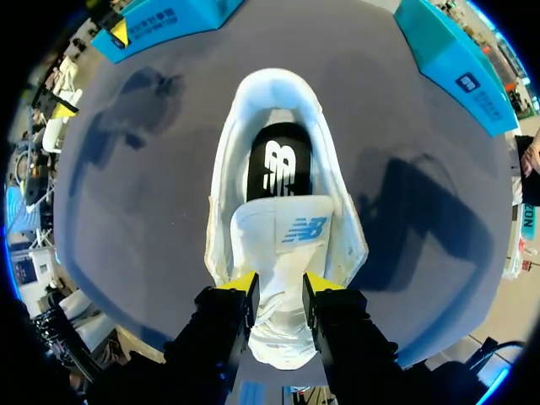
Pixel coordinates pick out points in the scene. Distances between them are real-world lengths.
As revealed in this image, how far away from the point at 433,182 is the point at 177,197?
366 mm

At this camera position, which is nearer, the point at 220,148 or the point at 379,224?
the point at 220,148

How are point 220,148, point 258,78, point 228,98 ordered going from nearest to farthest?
1. point 258,78
2. point 220,148
3. point 228,98

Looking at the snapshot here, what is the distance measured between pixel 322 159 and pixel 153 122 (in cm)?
25.2

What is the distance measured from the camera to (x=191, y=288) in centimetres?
19.6

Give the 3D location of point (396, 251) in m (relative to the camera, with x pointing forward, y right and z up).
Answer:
(0.200, 0.155, -0.059)

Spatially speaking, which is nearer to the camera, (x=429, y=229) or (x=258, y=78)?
(x=258, y=78)

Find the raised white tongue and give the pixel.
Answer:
(283, 232)

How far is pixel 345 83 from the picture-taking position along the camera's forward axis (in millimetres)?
196

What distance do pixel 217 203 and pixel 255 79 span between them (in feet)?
0.258

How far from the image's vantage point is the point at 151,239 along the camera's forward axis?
0.195 meters

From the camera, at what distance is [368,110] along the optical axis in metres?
0.197

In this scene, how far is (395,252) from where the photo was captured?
0.656 feet

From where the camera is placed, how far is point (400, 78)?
19.6cm

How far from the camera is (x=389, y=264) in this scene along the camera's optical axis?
0.656 ft

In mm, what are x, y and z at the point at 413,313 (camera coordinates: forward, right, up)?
(202, 228, -183)

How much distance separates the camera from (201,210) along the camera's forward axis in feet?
0.641

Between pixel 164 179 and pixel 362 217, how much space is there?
0.255 m
